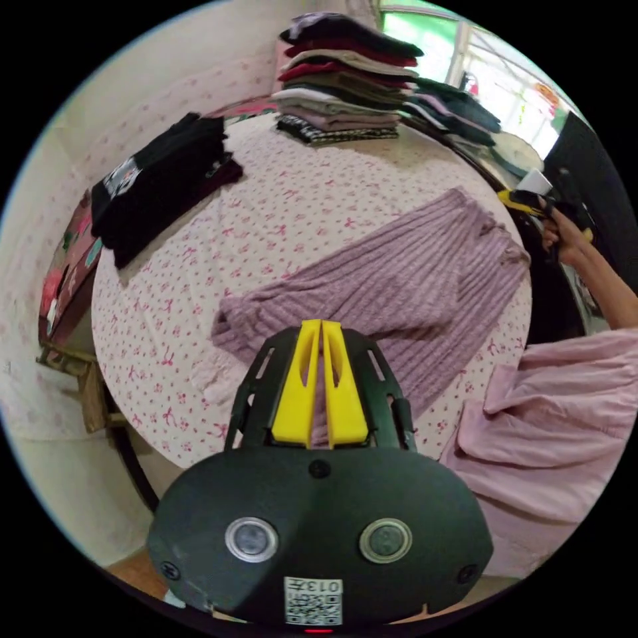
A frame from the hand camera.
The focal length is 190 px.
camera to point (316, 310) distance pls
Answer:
10.2 in from the camera.
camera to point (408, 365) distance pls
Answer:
8.9 in from the camera.
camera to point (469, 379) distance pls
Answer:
9.5 in from the camera.
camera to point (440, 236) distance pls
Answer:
11.9 in from the camera.
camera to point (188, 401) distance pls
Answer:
9.1 in from the camera.
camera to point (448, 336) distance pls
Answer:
9.4 in from the camera.
